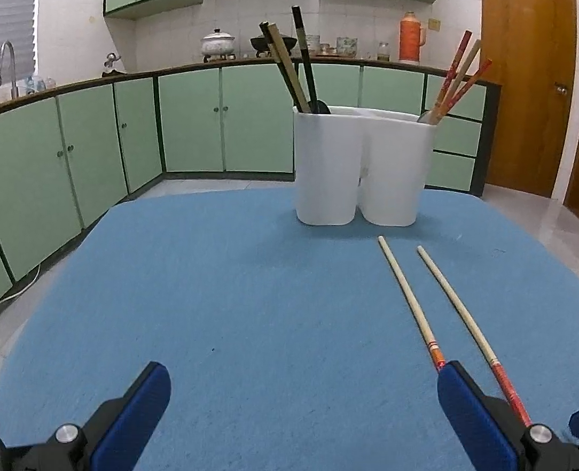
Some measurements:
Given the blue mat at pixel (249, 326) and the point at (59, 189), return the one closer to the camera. The blue mat at pixel (249, 326).
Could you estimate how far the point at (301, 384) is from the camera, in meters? 0.177 meters.
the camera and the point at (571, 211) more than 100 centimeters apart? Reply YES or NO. YES.
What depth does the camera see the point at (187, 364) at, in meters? 0.189 meters.
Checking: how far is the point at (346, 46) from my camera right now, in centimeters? 169.9 centimeters.
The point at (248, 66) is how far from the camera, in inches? 69.6 inches.
